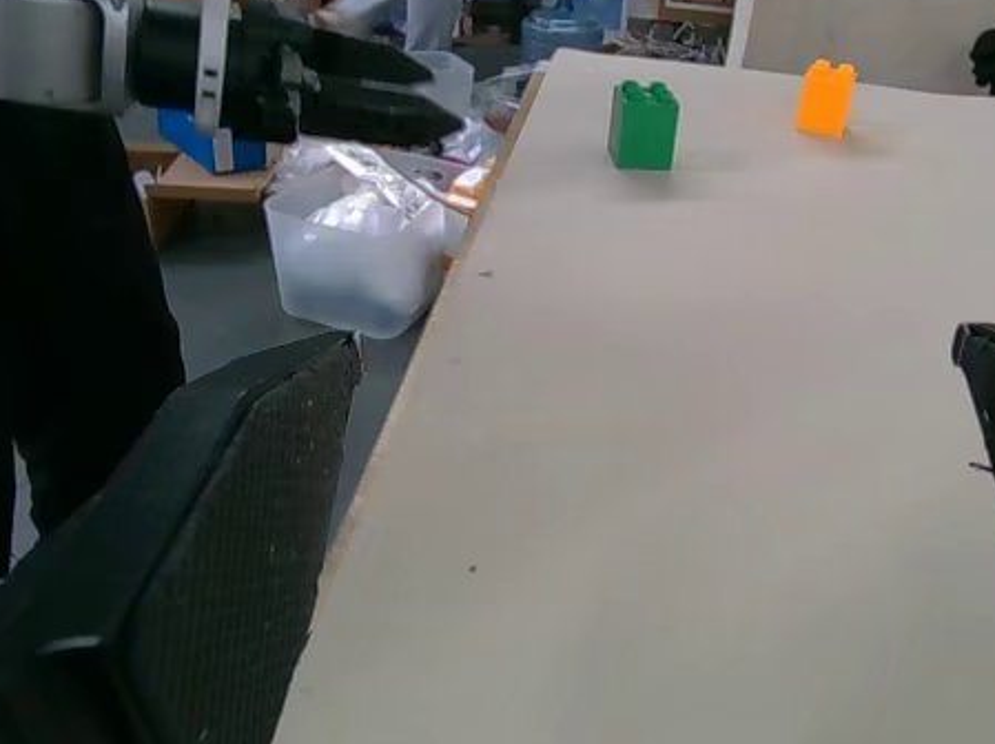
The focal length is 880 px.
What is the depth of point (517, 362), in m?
0.308
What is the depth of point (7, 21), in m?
0.337
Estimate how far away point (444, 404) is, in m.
0.284
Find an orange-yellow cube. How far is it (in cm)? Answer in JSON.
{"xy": [827, 91], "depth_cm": 57.1}
